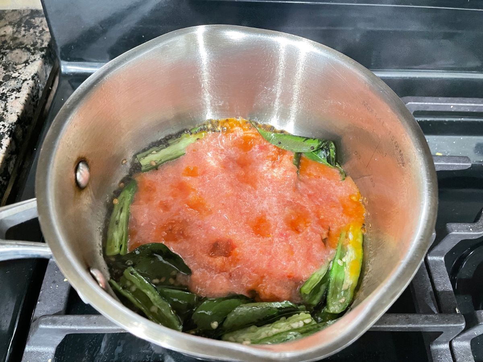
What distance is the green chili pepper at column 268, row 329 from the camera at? 28.7cm
